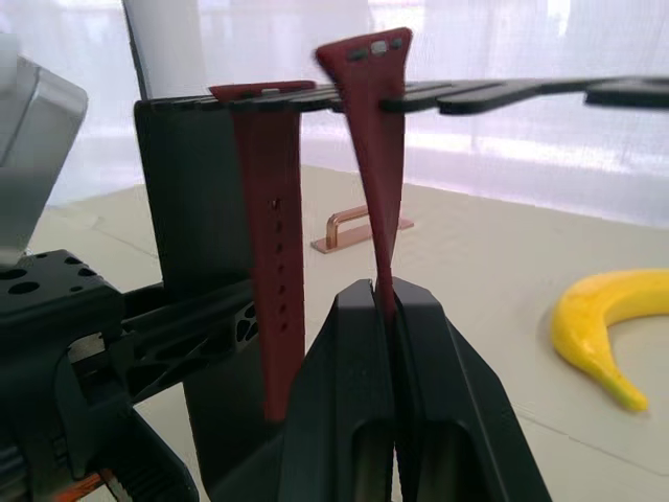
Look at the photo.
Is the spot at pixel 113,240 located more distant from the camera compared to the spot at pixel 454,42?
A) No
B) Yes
A
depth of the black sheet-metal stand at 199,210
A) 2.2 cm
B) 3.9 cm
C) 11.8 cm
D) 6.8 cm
C
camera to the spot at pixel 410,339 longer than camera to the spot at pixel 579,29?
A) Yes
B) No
B
